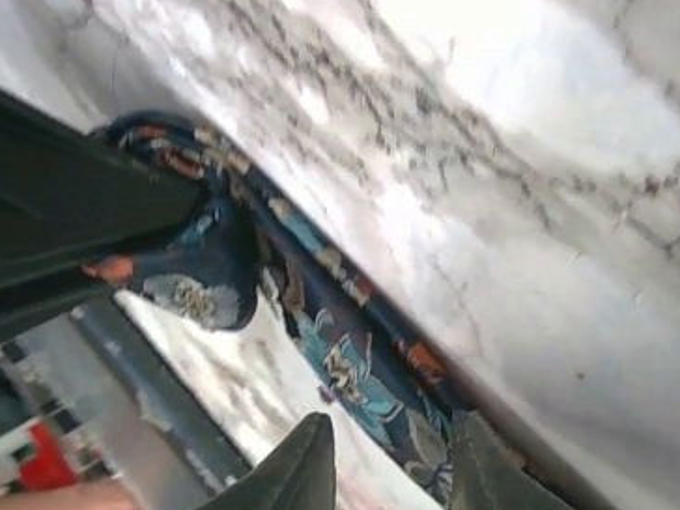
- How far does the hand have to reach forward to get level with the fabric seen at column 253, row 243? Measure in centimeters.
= 5.7
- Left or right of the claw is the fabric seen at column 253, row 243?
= left
